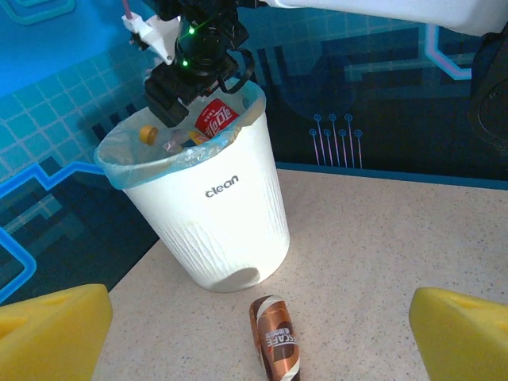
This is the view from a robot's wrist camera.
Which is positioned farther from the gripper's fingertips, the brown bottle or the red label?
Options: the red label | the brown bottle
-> the red label
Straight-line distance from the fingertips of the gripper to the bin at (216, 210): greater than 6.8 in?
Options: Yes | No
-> Yes
